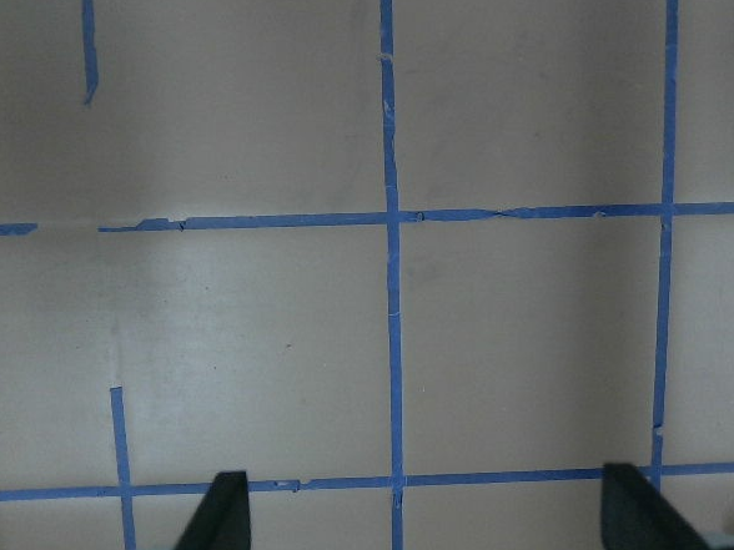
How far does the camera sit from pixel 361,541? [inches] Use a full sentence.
Pixel 361,541 has a depth from the camera of 21.3 inches.
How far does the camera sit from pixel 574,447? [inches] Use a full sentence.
Pixel 574,447 has a depth from the camera of 20.8 inches.
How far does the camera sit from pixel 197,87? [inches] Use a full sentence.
Pixel 197,87 has a depth from the camera of 19.1 inches.
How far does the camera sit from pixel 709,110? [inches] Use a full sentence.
Pixel 709,110 has a depth from the camera of 19.2 inches.
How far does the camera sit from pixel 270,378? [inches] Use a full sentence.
Pixel 270,378 has a depth from the camera of 20.5 inches.
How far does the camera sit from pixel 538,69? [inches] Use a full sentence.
Pixel 538,69 has a depth from the camera of 19.0 inches.
